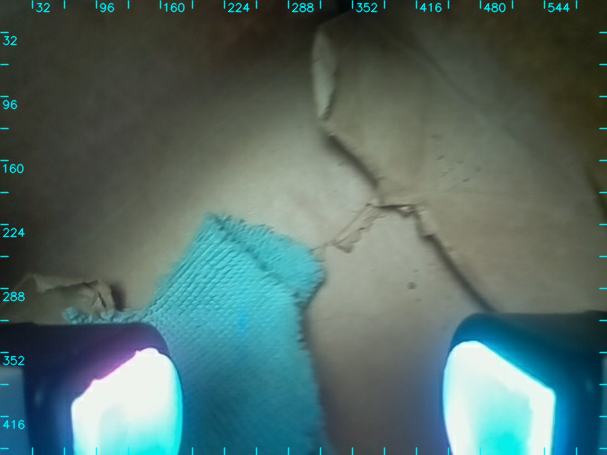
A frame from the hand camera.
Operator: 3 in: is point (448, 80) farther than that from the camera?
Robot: yes
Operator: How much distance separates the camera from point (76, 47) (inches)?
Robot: 4.4 in
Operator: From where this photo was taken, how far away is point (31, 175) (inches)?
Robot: 5.0 in
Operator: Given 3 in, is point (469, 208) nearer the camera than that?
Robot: no
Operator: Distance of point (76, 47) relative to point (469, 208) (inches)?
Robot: 5.9 in
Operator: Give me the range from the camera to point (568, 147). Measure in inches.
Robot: 5.2 in
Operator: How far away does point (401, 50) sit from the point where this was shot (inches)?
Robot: 6.0 in
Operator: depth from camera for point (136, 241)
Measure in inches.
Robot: 5.7 in
